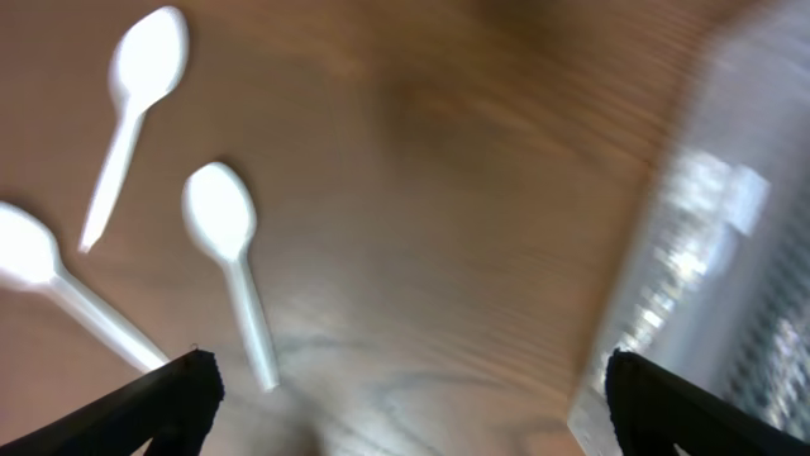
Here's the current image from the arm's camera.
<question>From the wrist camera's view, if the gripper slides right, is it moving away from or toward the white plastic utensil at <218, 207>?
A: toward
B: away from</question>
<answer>B</answer>
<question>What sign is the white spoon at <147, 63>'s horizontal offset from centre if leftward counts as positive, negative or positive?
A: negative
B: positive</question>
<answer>B</answer>
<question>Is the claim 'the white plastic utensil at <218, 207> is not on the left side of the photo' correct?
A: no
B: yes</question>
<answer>A</answer>
